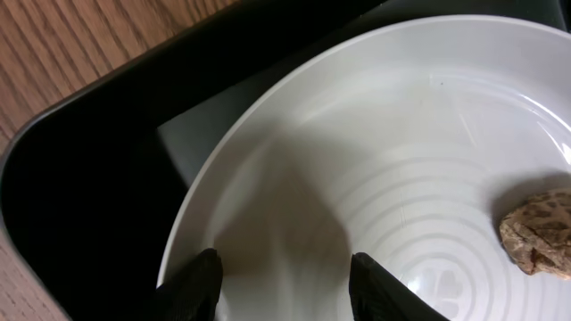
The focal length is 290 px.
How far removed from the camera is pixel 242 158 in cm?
9.1

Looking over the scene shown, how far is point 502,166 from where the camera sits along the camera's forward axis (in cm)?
10.9

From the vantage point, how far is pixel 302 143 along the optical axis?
9.7 centimetres

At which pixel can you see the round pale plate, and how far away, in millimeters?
(384,152), 103 millimeters

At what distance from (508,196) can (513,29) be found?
0.205ft

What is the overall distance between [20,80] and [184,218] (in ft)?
0.267

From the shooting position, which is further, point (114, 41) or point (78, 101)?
point (114, 41)

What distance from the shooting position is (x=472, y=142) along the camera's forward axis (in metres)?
0.106

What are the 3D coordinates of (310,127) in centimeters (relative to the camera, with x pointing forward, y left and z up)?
(9.5, -0.8, 1.1)

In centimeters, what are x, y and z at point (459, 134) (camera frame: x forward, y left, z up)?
(10.5, -6.3, 1.0)

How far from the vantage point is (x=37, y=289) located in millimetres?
119

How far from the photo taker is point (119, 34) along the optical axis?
0.101 m

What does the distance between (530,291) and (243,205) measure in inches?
4.87

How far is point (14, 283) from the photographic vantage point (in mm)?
118

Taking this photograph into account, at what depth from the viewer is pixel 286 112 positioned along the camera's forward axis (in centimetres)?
8.9

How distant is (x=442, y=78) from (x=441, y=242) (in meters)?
0.064

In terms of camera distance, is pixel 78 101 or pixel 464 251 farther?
pixel 464 251

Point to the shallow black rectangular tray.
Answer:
(80, 186)
